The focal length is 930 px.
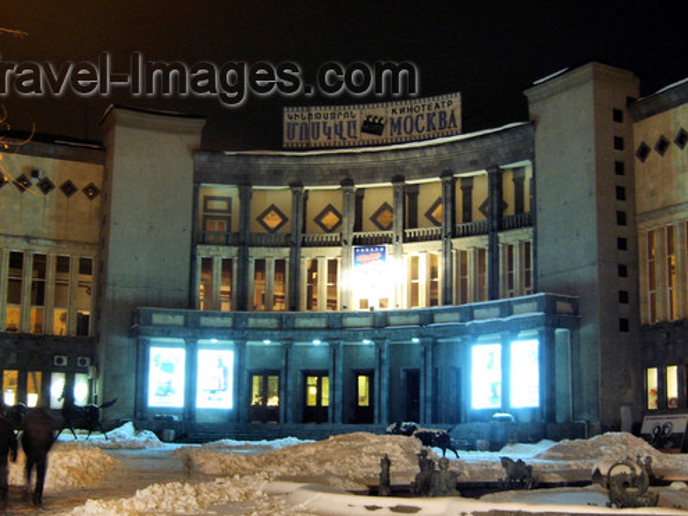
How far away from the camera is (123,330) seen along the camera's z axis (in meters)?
55.4

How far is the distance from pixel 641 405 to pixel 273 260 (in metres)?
24.0

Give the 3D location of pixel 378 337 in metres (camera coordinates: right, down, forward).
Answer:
(2.02, 4.60, 53.51)

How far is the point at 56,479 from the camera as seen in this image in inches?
896

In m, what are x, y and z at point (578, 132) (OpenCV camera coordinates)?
(12.46, -6.63, 49.09)

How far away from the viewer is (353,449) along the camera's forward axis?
2825 cm

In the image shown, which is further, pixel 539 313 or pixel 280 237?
pixel 280 237

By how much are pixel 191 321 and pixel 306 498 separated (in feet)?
123

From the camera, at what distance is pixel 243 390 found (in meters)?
54.8

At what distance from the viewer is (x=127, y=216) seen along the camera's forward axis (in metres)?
56.7

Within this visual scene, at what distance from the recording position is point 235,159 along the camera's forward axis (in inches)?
2292

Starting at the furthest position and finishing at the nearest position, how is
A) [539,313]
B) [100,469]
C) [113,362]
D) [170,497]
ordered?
[113,362] > [539,313] > [100,469] > [170,497]

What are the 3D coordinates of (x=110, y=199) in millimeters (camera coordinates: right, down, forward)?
(-14188, -3532, 56897)

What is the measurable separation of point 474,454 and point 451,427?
769cm

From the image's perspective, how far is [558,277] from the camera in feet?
162

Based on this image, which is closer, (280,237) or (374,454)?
(374,454)

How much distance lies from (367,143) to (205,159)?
33.5 feet

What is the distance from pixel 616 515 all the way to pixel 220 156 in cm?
4641

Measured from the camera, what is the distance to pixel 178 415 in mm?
53171

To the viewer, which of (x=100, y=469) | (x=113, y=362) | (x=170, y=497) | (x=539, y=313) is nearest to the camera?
(x=170, y=497)

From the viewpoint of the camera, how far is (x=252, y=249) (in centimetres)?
5835

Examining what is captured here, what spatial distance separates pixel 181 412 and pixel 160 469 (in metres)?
24.8

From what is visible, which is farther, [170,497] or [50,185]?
[50,185]
